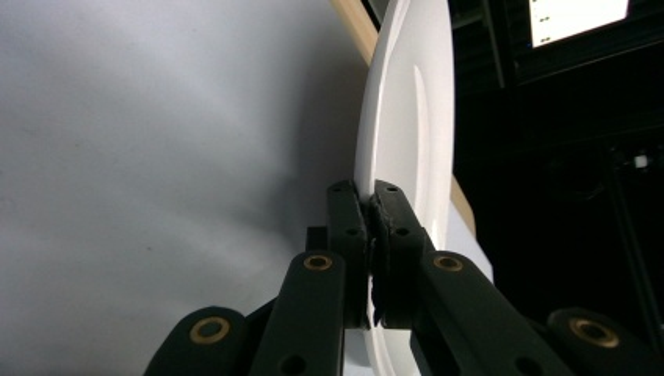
In the real scene, the spot at <182, 353> and the white plate at <407, 118> are separated by 8.4 in, point to point.
The depth of the white plate at <407, 118> is 9.3 in.
Measured from the camera, the spot at <403, 130> is 9.2 in away.
Looking at the spot at <631, 110> and the spot at <458, 215>, what sits nearer the lens is the spot at <458, 215>.
In this image, the depth of the spot at <135, 63> is roughly 3.5 in.
The camera is separated from the spot at <119, 265> by 3.2 in.
In camera coordinates, the spot at <411, 238> has a depth of 3.2 in.
